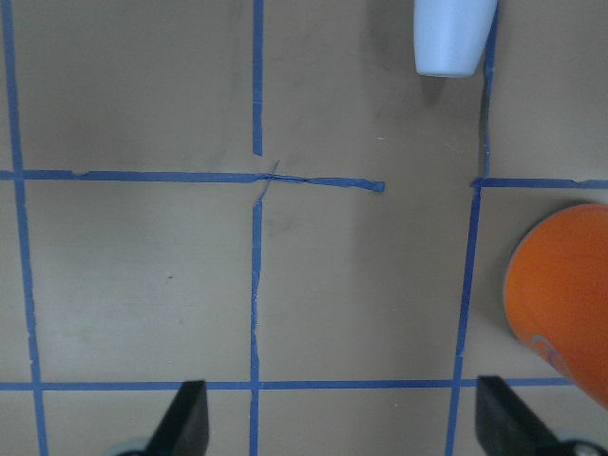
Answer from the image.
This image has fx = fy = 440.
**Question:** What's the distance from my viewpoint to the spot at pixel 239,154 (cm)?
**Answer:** 45.6 cm

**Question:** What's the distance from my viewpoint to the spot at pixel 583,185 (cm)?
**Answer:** 47.9 cm

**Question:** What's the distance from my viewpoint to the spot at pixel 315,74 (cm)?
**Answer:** 44.8 cm

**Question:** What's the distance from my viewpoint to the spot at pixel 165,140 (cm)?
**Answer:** 45.0 cm

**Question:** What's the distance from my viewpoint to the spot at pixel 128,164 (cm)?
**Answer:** 45.2 cm

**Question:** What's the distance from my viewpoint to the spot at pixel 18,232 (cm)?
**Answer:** 45.6 cm

